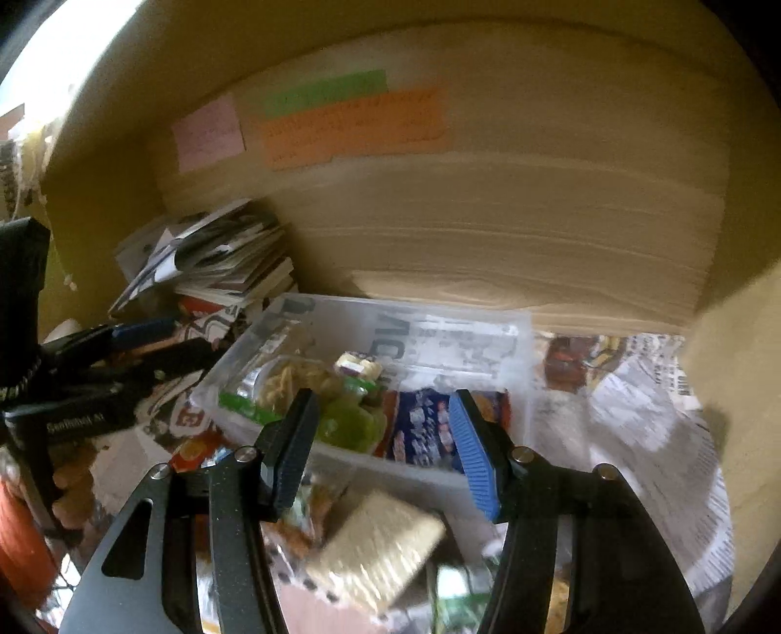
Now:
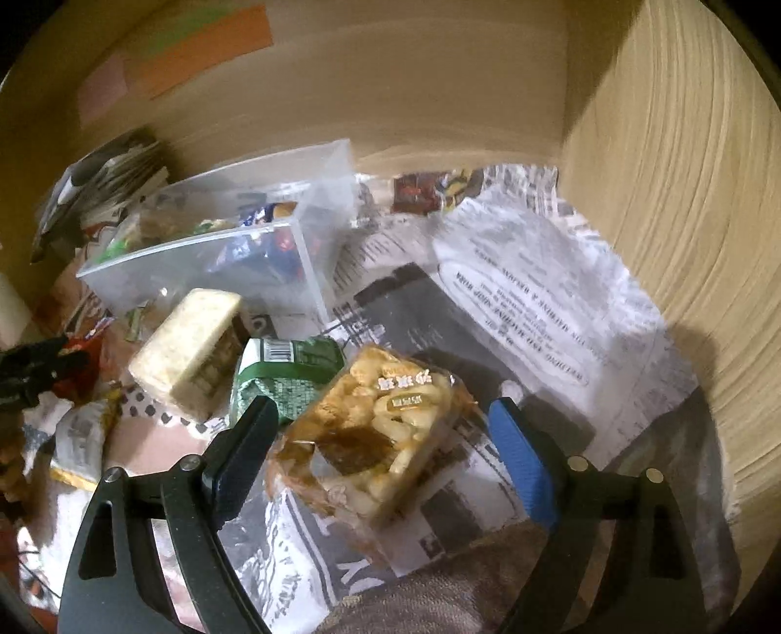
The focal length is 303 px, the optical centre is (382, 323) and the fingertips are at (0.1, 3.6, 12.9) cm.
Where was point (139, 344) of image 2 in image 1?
[311, 539]
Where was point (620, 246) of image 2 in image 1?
[722, 444]
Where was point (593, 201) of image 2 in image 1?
[713, 385]
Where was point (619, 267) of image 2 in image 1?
[714, 463]
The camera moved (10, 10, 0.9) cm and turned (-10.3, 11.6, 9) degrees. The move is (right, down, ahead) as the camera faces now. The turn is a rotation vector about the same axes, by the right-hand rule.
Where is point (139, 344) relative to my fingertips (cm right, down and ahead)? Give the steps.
Match in image 1: (311, 539)
Lens distortion: too large to triangulate
Estimated depth ~ 15.5 cm
Right of the camera ~ -16.4 cm
Down from the camera ~ 1.4 cm
From the fingertips = (right, down, depth) - fingertips = (-16.4, 1.4, 15.5) - (0.1, 3.6, 12.9) = (-16.5, -2.2, 2.6) cm
Is that point where the fingertips would close? no
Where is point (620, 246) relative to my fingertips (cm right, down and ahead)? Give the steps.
Match in image 1: (722, 444)
Lens distortion: too large to triangulate
Estimated depth ~ 18.4 cm
Right of the camera ~ 19.5 cm
Down from the camera ~ -6.3 cm
From the fingertips = (right, down, depth) - fingertips = (19.5, -6.3, 18.4) - (0.1, 3.6, 12.9) = (19.4, -9.9, 5.5) cm
Is that point where the fingertips would close? no
